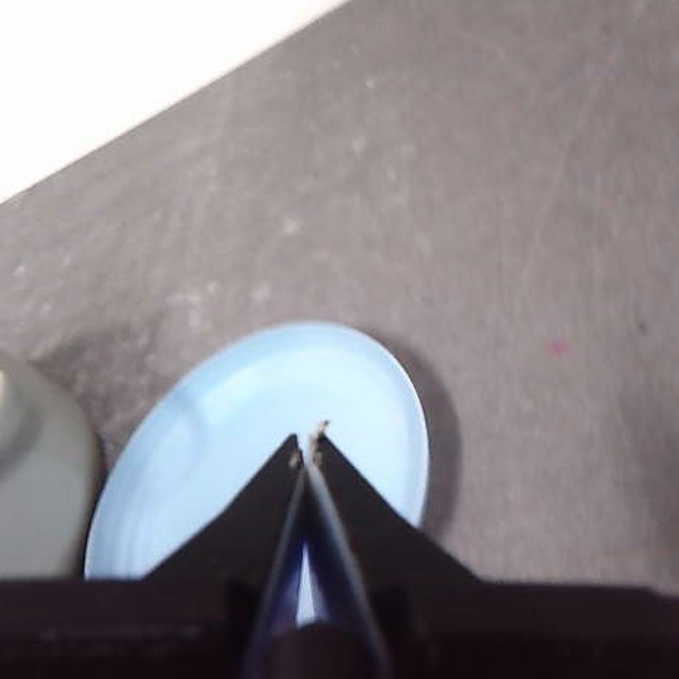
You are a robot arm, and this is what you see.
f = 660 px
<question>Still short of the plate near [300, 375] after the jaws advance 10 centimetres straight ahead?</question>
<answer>Yes</answer>
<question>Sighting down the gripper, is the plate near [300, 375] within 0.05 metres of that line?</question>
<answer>No</answer>
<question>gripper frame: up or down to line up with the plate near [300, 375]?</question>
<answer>Down</answer>
